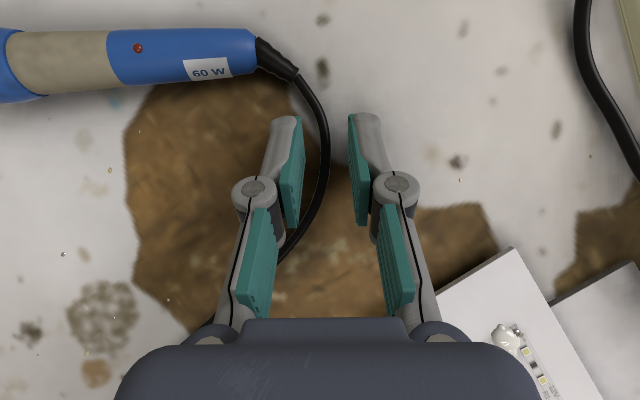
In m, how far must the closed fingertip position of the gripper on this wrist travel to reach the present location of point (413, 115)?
0.05

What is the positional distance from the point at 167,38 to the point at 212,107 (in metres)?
0.03

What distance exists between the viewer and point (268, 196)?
10.1 centimetres

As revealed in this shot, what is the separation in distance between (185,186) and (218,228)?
0.03 meters

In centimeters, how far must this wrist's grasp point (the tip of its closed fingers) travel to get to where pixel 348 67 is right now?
4.8

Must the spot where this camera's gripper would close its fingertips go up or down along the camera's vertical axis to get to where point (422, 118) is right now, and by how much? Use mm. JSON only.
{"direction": "up", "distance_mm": 21}

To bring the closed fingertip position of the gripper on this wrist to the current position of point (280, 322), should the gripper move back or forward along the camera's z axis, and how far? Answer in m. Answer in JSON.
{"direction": "back", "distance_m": 0.072}

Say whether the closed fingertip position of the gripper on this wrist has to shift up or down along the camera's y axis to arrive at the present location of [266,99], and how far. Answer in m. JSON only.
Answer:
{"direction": "up", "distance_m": 0.030}

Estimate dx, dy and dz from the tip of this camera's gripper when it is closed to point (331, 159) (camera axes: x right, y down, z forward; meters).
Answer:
(0.003, -0.002, 0.020)

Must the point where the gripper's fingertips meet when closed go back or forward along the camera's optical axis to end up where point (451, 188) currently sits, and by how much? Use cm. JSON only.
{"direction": "forward", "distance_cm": 1.9}

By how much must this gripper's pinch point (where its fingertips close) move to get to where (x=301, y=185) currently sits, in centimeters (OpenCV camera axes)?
(-1.0, 1.2, -0.1)

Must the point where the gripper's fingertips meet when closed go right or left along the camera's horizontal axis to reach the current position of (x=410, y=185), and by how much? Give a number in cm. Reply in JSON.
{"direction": "right", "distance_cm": 2.6}

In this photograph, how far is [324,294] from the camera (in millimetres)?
164

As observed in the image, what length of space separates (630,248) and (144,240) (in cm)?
24.0

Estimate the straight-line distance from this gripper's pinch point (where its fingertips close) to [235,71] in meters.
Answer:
0.06

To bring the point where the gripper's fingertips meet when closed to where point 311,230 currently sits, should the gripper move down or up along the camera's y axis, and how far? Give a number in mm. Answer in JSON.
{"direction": "down", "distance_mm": 33}

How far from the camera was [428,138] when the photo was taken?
0.15 meters

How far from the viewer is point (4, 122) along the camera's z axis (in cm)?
16.0

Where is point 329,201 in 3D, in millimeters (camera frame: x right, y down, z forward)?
(5, 1, 158)

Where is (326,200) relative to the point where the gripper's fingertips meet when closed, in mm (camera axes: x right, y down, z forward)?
(1, 18, 22)
